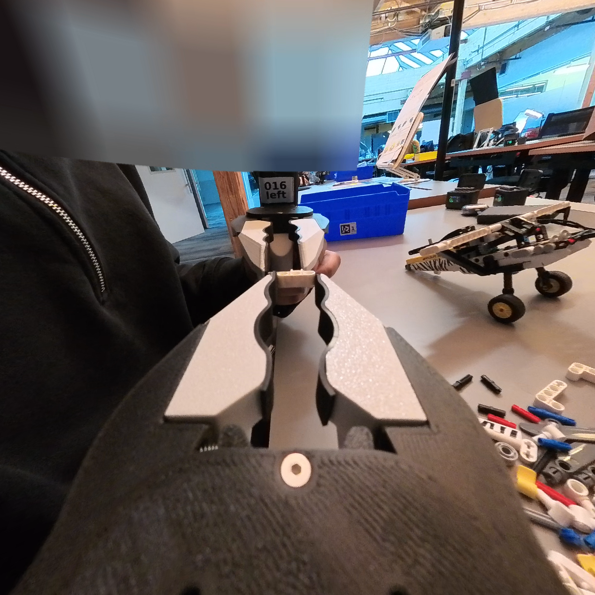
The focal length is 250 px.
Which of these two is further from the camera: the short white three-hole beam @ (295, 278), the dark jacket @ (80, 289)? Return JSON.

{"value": "dark jacket"}

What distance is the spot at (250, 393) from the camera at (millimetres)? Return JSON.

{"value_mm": 69}

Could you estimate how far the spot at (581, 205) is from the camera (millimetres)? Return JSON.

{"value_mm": 610}

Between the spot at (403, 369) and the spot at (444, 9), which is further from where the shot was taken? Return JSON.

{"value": "spot at (444, 9)"}

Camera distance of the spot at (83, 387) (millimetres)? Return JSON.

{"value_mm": 175}

